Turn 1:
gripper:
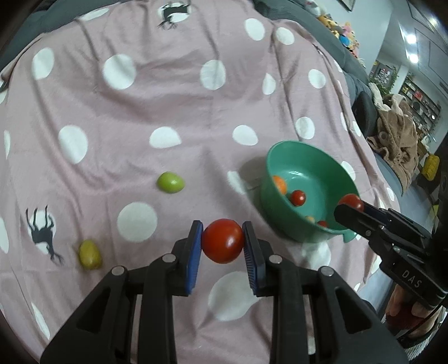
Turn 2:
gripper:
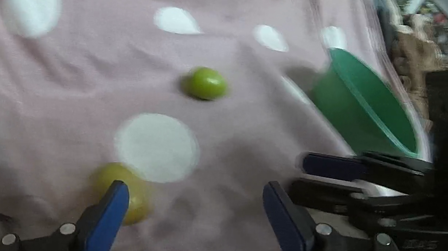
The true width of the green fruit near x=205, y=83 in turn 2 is 1.4 inches.
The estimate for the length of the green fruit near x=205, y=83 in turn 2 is 2.0 inches.
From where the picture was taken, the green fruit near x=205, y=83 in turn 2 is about 8.8 inches away.
